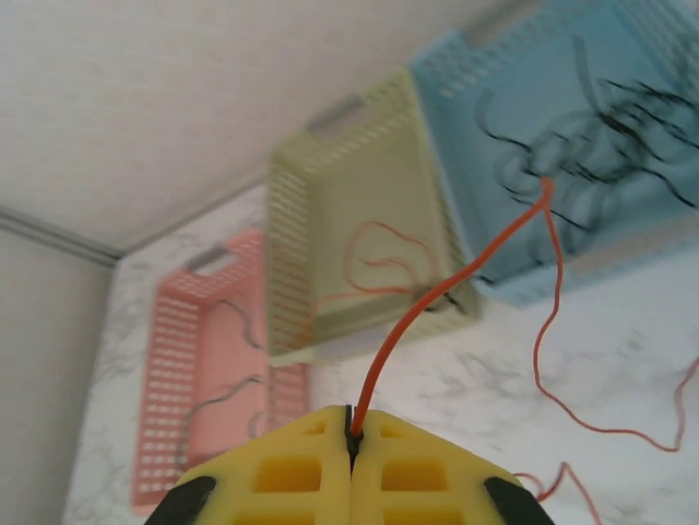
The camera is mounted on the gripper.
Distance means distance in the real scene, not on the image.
distance between pixel (x=387, y=259) and pixel (x=416, y=499): 0.432 m
distance between pixel (x=200, y=411) and pixel (x=445, y=318): 0.378 m
closest between pixel (x=666, y=31) and pixel (x=200, y=411): pixel (x=666, y=31)
